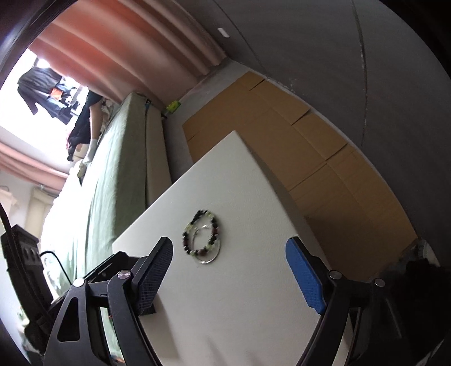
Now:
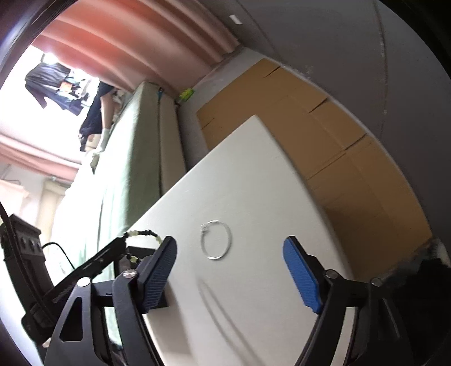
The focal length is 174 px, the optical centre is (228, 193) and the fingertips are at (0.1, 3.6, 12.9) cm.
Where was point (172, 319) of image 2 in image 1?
[159, 324]
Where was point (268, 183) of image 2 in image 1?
[249, 193]
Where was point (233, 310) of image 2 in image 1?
[223, 312]
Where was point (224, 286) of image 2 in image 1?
[214, 289]
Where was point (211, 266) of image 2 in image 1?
[201, 270]
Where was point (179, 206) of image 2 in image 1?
[165, 217]
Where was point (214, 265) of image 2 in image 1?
[204, 269]
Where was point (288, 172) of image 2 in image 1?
[265, 184]
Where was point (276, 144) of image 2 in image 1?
[254, 158]
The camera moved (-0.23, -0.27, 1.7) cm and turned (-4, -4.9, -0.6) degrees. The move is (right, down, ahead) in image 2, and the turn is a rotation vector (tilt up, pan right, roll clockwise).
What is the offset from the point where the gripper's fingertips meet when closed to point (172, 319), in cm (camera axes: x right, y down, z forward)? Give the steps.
Match in image 1: (159, 324)
Lens distortion: too large to triangulate
Depth ≈ 22.2 cm
Right of the camera ≈ -9.3 cm
Down from the camera ≈ 20.8 cm
Offset = (right, down, depth) − fingertips = (-9.3, 20.8, 22.2) − (0.1, 3.6, 12.9) = (-9.4, 17.2, 9.3) cm
Is that point where the fingertips would close? no
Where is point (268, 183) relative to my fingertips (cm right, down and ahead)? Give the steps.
Match in image 1: (249, 193)
Lens distortion: small
With the camera's turn undone = (249, 193) rotated by (4, 4.9, 0.6) degrees = (264, 181)
Parallax in x = 264 − 268 = -4 px, too small to triangulate
Depth ≈ 18.5 cm
Right of the camera ≈ 4.4 cm
Down from the camera ≈ -1.1 cm
Offset = (right, down, depth) − fingertips = (4.4, -1.1, 18.5) − (0.1, 3.6, 12.9) = (4.3, -4.7, 5.6) cm
Is that point where the fingertips would close? no
